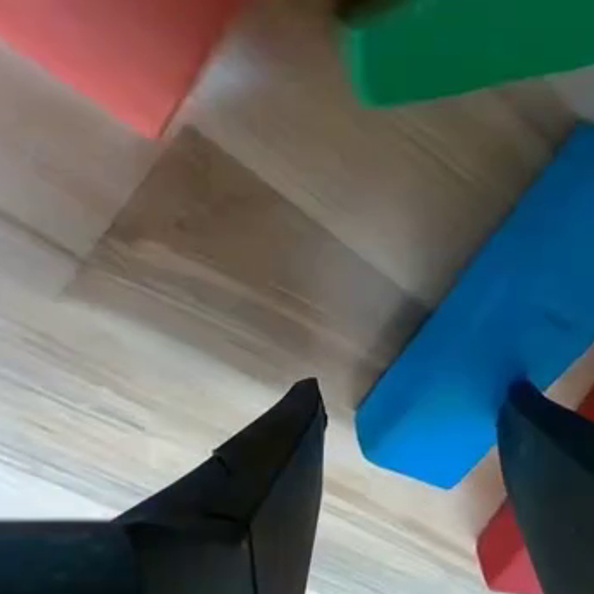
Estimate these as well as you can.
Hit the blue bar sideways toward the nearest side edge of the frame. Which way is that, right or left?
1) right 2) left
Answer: 1
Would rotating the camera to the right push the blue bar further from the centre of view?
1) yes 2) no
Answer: 2
